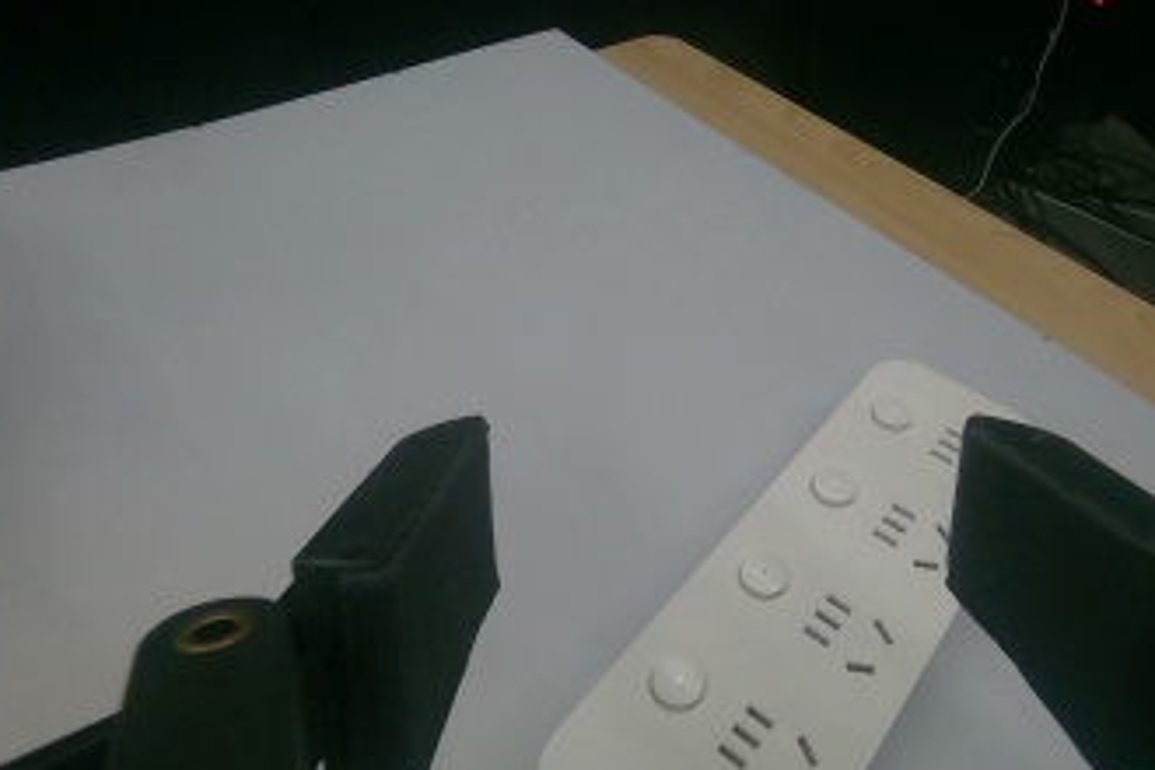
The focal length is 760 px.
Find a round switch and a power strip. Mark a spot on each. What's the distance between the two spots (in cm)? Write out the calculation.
Round switch: pixel (680, 680), depth: about 20.2 cm
Power strip: pixel (715, 743), depth: about 19.3 cm
Offset in the image plane: about 1.6 cm
Depth offset = 20.2 - 19.3 = 0.9 cm
Total distance = sqrt(offset in the image plane^2 + depth offset^2) = sqrt(1.6^2 + 0.9^2) = 1.8 cm
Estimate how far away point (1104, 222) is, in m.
1.758
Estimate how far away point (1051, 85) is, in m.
1.791
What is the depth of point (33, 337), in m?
0.317
